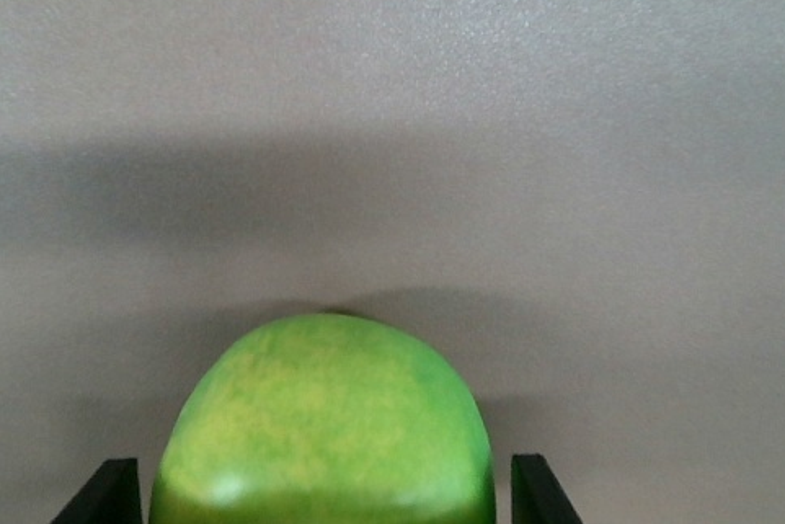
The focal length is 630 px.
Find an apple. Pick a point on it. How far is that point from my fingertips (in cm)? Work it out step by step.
Where the fingertips would meet: pixel (325, 469), depth ~ 16.4 cm
Apple: pixel (322, 498), depth ~ 11.6 cm
Ahead = object depth - fingertip depth = 11.6 - 16.4 = -4.8 cm
Right of the fingertips ~ 0.2 cm
Down from the fingertips ~ -1.2 cm
Straight-line distance = sqrt(ahead**2 + right**2 + down**2) = sqrt((-4.8)**2 + 0.2**2 + (-1.2)**2) = 5.0 cm
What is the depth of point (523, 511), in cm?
13.7
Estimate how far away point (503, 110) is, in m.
0.17
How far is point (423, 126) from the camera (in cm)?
16.9
